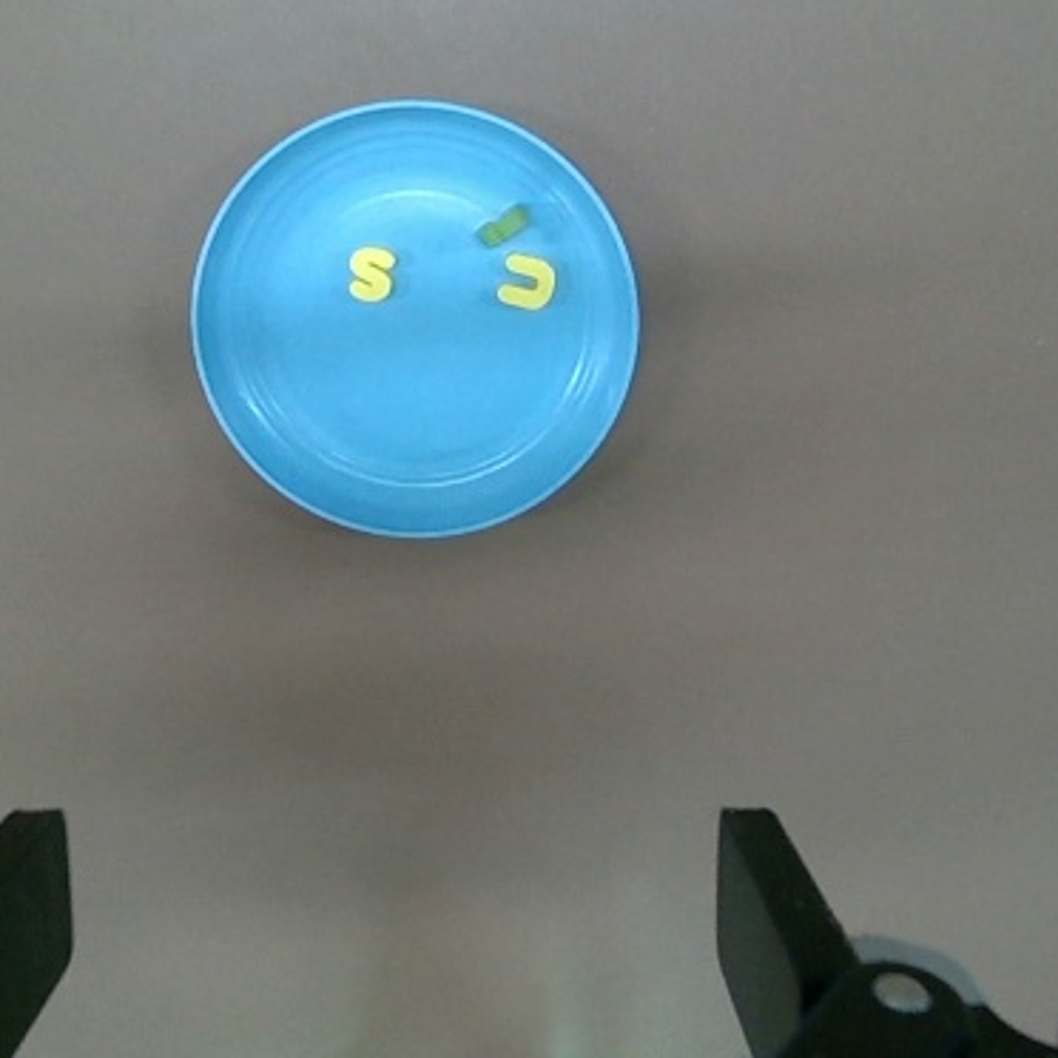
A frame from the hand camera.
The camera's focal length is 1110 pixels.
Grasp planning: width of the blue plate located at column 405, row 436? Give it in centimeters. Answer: 19.8 cm
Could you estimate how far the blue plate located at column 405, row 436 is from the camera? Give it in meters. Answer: 0.519 m
